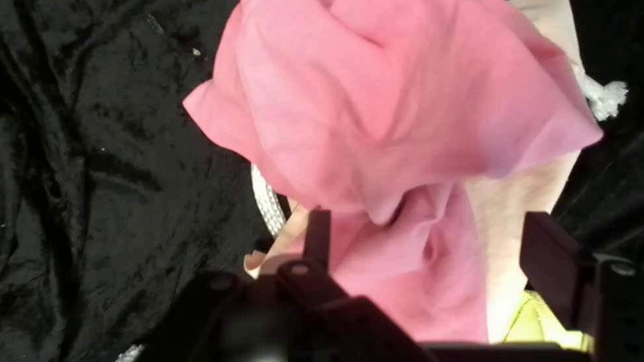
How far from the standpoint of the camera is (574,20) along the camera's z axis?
297 millimetres

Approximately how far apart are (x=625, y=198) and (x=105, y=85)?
0.36 metres

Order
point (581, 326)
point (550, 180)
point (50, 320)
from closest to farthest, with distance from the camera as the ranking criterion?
point (581, 326), point (550, 180), point (50, 320)

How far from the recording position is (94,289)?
35.2 centimetres

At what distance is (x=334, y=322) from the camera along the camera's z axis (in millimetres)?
93

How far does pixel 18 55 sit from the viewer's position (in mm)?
307

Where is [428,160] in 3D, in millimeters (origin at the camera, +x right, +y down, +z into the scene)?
(39, -8, 176)

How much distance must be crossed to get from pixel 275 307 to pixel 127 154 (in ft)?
0.81

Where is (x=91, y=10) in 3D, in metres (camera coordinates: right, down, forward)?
(-0.144, -0.107, 0.305)

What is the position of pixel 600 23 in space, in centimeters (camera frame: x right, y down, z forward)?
(17.7, -10.0, 29.7)

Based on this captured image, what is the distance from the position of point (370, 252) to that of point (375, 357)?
0.429 feet

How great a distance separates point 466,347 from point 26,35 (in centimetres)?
32.3

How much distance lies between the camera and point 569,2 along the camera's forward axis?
0.878 ft

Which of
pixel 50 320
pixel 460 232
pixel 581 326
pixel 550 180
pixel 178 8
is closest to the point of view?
pixel 581 326

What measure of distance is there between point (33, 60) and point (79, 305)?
0.17 m

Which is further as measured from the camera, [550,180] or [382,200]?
[550,180]

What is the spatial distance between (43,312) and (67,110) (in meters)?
0.14

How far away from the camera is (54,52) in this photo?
12.26 inches

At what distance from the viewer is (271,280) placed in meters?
0.12

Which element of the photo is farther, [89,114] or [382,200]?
[89,114]

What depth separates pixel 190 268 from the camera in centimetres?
34.6

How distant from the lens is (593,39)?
11.79 inches
